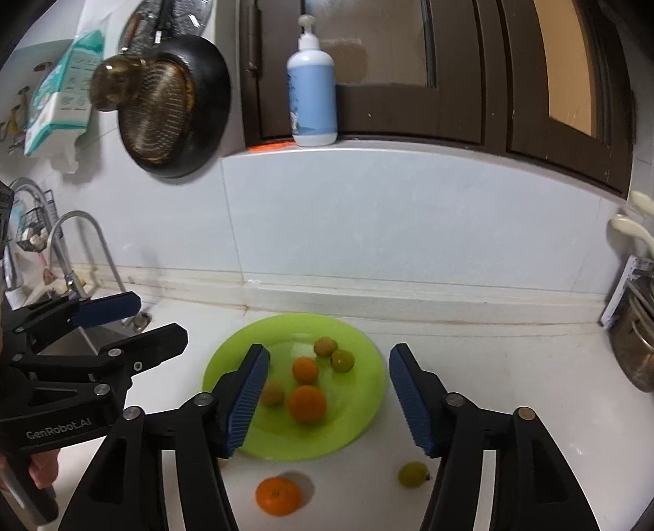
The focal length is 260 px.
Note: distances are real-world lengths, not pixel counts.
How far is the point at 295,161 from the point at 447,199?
0.642 feet

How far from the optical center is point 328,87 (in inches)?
10.51

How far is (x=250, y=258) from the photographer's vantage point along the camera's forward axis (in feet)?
1.291

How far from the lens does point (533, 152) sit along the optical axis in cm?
28.2

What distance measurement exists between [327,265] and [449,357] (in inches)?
8.54

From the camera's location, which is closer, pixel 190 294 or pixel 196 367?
pixel 196 367

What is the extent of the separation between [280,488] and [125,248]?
1.769 feet

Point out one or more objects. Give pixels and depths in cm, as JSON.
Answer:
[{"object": "white counter", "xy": [515, 368], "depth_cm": 27.2}]

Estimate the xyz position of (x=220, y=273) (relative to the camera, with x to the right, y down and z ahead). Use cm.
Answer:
(-18.3, 1.2, 42.0)

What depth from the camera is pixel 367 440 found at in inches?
8.76

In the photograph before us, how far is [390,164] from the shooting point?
0.290 metres

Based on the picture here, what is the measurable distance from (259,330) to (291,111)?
0.301m

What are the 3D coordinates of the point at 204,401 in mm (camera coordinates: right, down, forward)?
(-41, 45, 71)

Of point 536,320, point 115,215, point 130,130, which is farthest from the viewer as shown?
point 115,215

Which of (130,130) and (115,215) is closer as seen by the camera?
(130,130)

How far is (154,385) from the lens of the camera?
0.277 meters

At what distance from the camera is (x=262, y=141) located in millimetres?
361

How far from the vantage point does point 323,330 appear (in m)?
0.354
